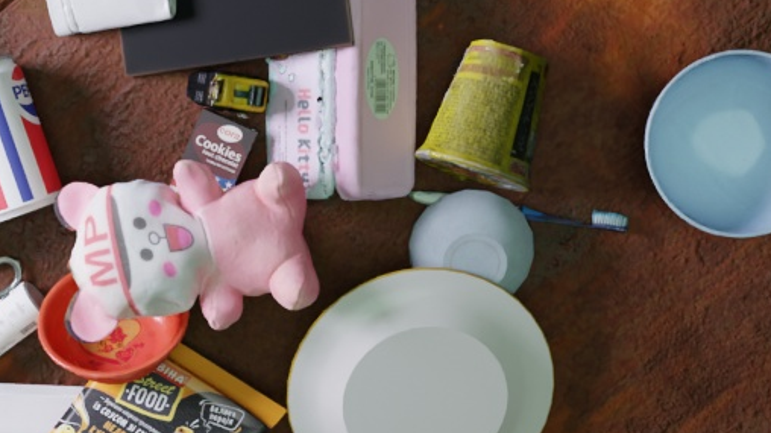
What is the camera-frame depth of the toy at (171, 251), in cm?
115.6
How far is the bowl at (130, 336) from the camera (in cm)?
119.8
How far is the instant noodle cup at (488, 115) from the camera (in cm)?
115.8
